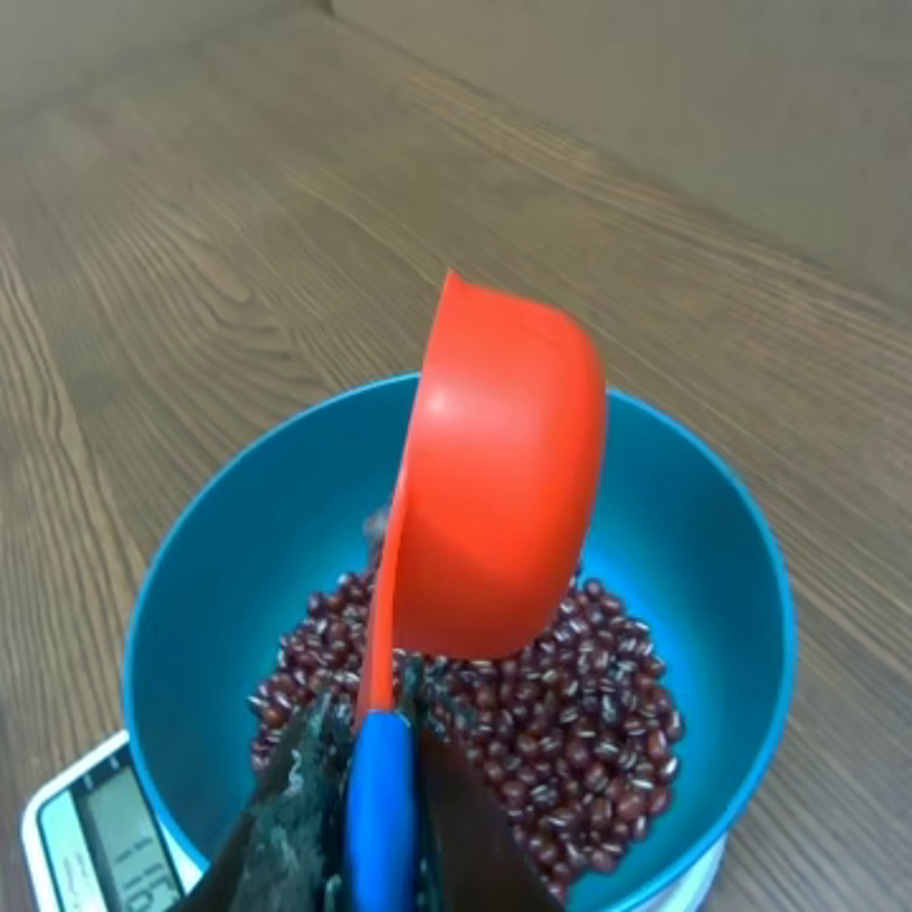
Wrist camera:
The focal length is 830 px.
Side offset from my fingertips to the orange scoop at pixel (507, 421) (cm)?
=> Should be 1.6 cm to the right.
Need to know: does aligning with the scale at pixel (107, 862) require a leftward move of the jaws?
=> Yep
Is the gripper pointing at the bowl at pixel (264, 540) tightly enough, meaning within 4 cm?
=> Nope
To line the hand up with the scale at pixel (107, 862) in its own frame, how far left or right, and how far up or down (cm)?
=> Move the gripper 9.4 cm to the left and 16.0 cm down.
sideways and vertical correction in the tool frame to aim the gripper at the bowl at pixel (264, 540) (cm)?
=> To center the bowl at pixel (264, 540) on the tool axis, the gripper moves 4.4 cm to the left and 6.8 cm down.
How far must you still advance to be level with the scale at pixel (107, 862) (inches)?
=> 4.5 in more.
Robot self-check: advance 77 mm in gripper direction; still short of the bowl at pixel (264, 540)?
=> Yep
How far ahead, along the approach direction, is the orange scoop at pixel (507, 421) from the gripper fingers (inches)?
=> 1.4 in.
